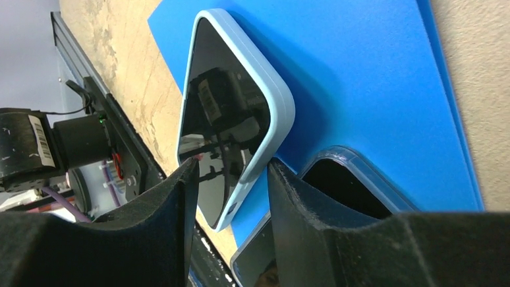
**Question:** Would a sideways shift to the camera's left take the gripper away from or toward the blue folder?
**Answer:** Away from

**Question:** To group a napkin with the blue folder, which side of the photo, right or left, should it be placed on?
**Answer:** Right

**Question:** Scanning upward from the bottom edge of the image, which of the blue folder or the phone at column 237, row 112 do you hit last?
**Answer:** The blue folder

